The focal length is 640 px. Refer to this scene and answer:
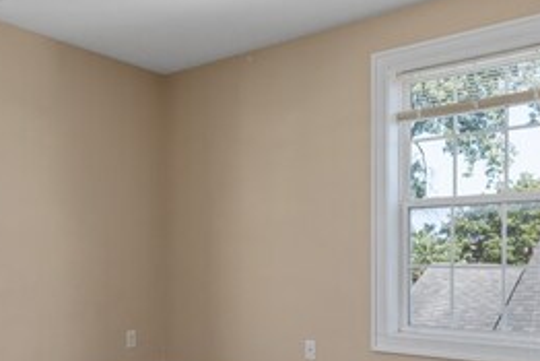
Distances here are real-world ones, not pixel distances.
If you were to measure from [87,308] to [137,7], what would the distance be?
194 centimetres

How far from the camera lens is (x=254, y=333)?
4234mm

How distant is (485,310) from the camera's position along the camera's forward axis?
337 centimetres

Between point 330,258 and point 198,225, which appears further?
point 198,225

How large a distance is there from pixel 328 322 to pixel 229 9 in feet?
6.32

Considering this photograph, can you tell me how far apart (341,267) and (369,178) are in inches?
22.1

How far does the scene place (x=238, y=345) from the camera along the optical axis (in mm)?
4311

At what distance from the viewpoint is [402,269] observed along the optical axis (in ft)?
12.1

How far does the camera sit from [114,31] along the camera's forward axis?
4066 mm

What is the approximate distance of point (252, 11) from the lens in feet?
12.4

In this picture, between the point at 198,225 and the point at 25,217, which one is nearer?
the point at 25,217

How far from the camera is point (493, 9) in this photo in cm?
345

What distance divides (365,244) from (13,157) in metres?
2.18

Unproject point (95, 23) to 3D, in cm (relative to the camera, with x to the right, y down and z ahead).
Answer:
(-104, -91, 393)

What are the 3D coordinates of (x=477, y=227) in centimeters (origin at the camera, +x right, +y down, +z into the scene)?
(111, 27, 347)

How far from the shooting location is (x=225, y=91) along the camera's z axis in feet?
15.1

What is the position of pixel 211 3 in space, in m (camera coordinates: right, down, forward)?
(-0.33, -0.95, 3.65)

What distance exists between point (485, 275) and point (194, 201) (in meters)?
2.16

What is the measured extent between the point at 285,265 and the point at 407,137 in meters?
1.11

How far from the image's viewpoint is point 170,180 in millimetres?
4865
